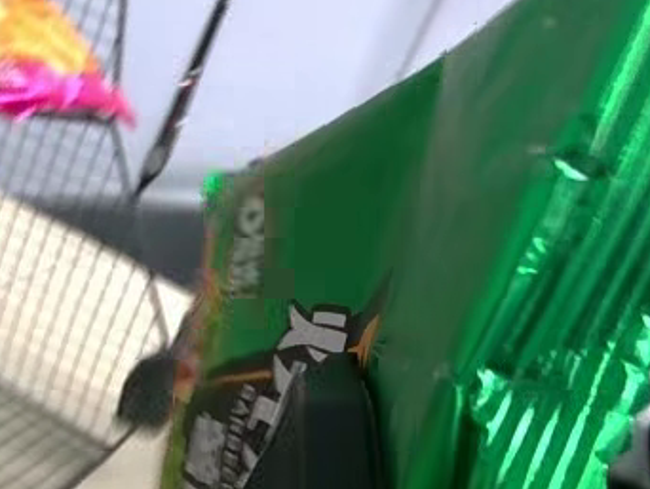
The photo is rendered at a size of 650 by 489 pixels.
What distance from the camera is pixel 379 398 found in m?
0.080

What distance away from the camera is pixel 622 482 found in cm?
42.1

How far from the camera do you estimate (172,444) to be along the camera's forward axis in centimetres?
15.7

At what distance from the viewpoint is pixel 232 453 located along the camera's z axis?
0.442ft

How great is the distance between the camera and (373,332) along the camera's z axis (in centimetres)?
9.3

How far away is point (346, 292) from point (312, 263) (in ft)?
0.040

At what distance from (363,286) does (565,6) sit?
0.046m

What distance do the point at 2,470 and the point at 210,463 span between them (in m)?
0.332

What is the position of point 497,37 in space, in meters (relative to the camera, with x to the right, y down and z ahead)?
(0.019, -0.023, 0.086)

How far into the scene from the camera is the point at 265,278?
132 mm

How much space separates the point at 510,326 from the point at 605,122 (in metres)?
0.018

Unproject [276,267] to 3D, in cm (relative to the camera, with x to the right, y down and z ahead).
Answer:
(-0.8, 0.4, 12.9)

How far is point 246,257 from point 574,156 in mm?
85

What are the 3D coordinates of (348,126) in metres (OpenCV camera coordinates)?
(0.004, -0.018, 0.116)

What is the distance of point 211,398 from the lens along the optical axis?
0.143 meters

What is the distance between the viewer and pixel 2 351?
0.532 meters

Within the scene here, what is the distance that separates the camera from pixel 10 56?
35.3 cm

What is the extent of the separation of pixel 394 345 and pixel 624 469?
39.3 centimetres
